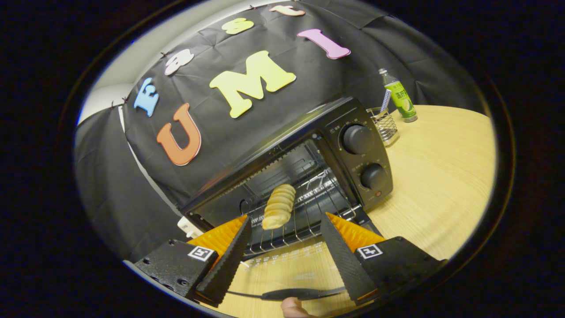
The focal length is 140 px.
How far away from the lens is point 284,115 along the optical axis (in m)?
0.54

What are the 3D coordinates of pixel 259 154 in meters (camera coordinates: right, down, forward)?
(-0.027, -0.012, 0.146)

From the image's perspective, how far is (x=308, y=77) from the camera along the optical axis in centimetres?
49.7

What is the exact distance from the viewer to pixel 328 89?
0.50m

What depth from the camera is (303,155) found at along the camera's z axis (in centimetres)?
36.9

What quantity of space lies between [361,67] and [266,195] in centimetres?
76.9

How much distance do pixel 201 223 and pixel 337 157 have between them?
23.3 centimetres

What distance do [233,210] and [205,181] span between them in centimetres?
42.6

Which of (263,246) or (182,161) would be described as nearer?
(263,246)

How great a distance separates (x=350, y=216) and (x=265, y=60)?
739 millimetres

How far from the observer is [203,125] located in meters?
0.57

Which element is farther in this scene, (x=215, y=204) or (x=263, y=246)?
(x=215, y=204)

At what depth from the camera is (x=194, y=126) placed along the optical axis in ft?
1.87

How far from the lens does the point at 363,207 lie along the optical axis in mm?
173

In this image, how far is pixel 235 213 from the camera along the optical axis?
0.917 ft

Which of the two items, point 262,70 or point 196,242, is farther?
point 262,70

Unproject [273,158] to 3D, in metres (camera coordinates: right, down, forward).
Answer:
(-0.013, -0.007, 0.146)
